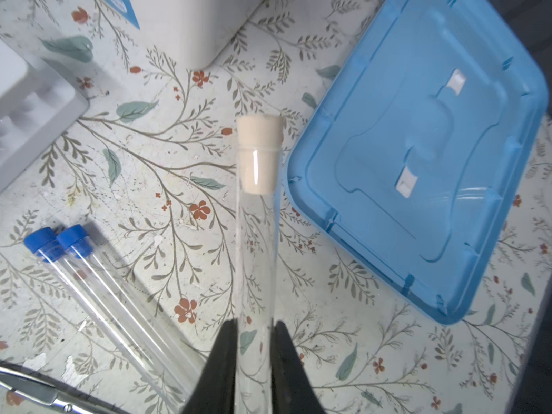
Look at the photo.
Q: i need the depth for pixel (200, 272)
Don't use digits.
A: nineteen centimetres
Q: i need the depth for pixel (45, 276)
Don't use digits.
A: fifteen centimetres
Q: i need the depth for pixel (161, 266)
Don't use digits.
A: eighteen centimetres
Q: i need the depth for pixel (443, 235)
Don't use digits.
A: twenty-seven centimetres
